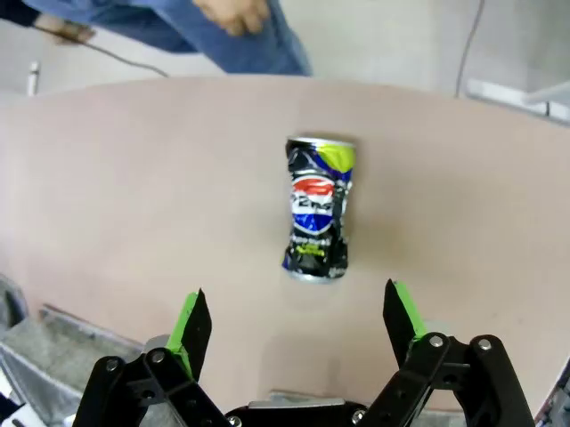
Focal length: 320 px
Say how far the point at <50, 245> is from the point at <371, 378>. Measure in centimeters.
43.4 centimeters.
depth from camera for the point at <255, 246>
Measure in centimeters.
28.5 centimeters.
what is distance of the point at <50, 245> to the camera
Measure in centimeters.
36.5 centimeters.
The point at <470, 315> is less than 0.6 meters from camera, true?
Yes.
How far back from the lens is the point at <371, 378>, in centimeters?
28.6 centimeters.
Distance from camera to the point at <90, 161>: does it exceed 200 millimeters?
Yes.
